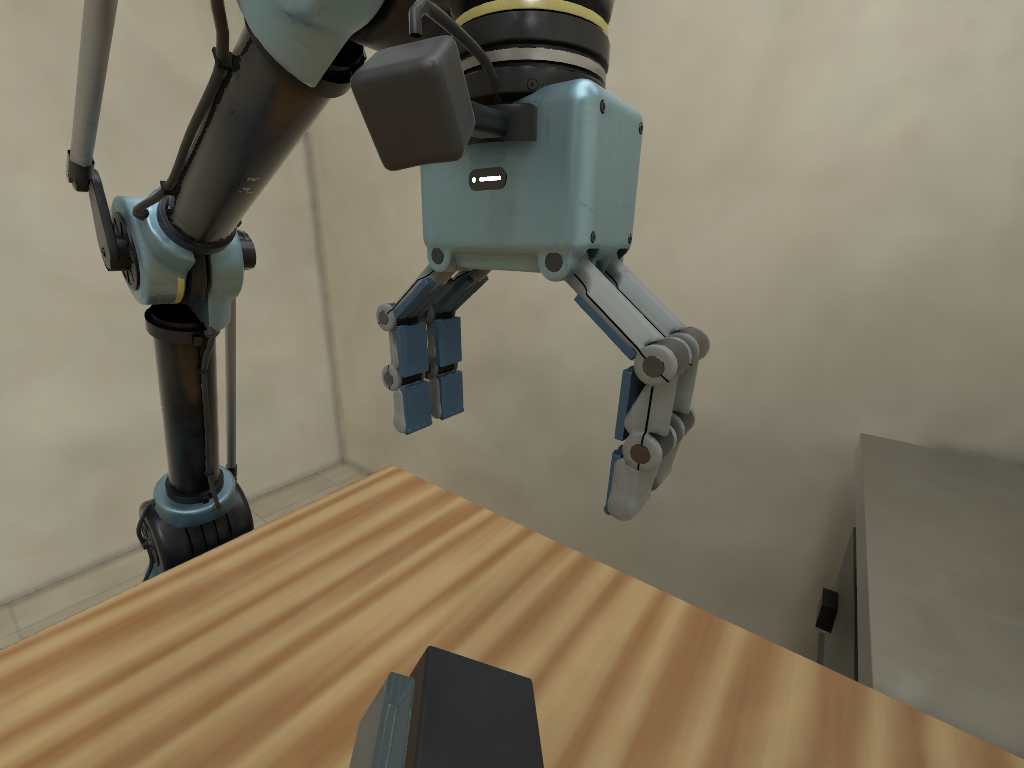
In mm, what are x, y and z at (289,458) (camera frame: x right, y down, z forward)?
(-1206, 404, 2381)

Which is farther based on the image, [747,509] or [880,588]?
[747,509]

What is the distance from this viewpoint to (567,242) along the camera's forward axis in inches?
6.28

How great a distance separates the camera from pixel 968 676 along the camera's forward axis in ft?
1.414

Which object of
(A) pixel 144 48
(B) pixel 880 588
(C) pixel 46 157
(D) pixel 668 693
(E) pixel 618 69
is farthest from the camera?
(A) pixel 144 48

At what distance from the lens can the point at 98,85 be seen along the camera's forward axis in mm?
327

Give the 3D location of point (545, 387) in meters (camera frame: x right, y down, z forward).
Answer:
(0.125, 0.013, 1.639)

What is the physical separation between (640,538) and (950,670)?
1146 mm

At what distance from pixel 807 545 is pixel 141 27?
280.0 centimetres

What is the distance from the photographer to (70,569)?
1.731 meters

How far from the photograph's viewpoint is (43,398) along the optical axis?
1574 mm

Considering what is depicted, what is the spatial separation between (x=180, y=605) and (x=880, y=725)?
0.667m

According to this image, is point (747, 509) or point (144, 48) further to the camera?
point (144, 48)

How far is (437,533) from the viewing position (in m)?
0.589

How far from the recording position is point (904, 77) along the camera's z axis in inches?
35.71

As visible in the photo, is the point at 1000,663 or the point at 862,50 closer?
the point at 1000,663

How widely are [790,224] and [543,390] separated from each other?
0.904 m

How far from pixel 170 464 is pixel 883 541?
1.042 meters

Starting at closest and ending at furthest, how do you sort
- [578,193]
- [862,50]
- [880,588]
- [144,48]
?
[578,193] → [880,588] → [862,50] → [144,48]

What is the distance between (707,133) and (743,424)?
2.588 ft

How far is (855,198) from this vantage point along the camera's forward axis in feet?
3.272

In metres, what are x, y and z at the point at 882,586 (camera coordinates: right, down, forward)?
(0.458, 0.250, 0.543)

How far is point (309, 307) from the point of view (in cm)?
230.1
